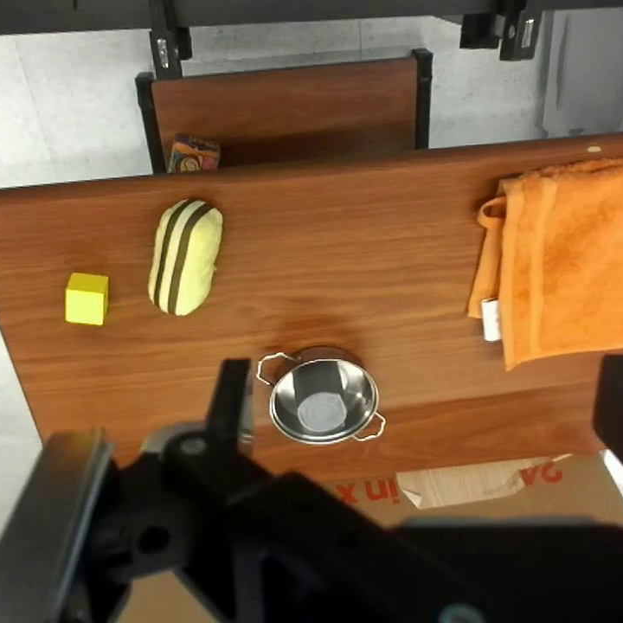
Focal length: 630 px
[request] Jaw opening for the block near (x=88, y=286)?
[reply] approximately 0.032 metres
